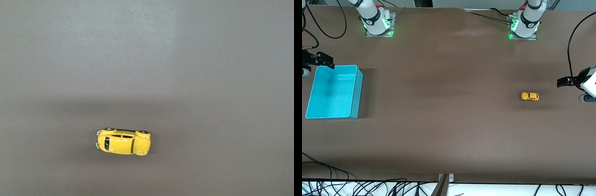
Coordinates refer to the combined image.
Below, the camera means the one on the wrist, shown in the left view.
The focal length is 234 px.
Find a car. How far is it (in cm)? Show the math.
Position in the image: (123, 142)
Endpoints: (95, 139), (150, 144)
Apparent size = sqrt((150 - 95)^2 + (144 - 139)^2) = 55 px
Real size: about 10.9 cm
Distance from the camera = focal length * real size / apparent size = 234 * 10.9 / 55 = 46.4 cm
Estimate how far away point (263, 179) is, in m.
0.50
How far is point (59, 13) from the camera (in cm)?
41.7
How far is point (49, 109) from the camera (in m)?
0.47
